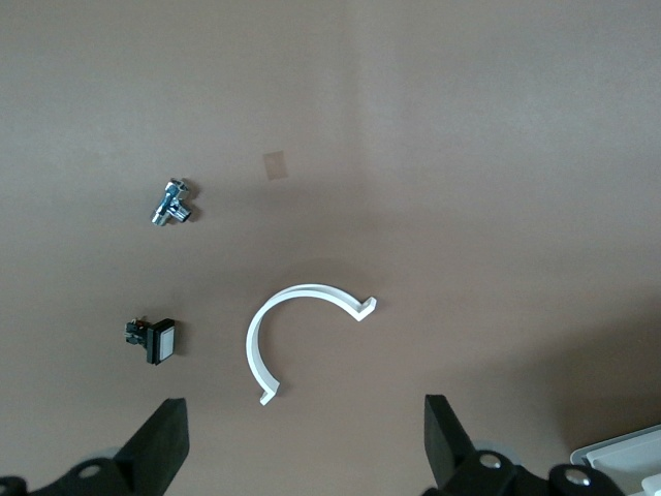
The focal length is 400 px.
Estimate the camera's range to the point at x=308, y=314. 48.9 centimeters
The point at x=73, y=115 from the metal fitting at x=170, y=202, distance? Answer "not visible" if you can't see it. 15.3 centimeters
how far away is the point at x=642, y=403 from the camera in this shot 46.5 centimeters
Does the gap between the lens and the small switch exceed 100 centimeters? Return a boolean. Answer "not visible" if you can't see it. false
